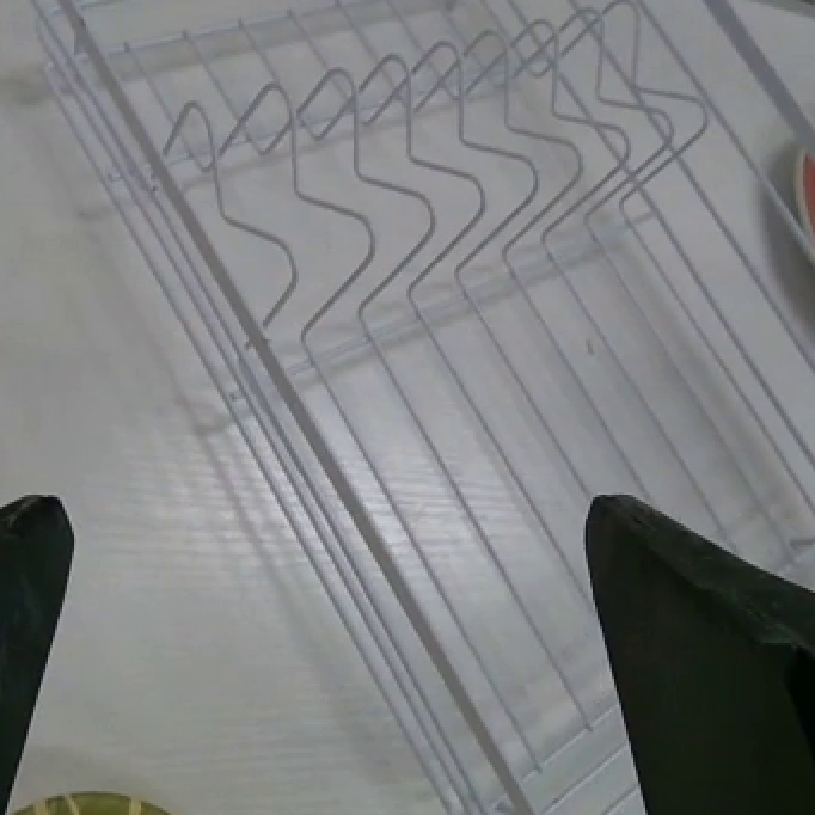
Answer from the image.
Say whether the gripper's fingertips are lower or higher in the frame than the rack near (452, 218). lower
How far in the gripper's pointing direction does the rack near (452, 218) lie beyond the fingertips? 30.7 centimetres
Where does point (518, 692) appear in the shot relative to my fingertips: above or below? below
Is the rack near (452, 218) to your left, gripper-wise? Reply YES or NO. NO
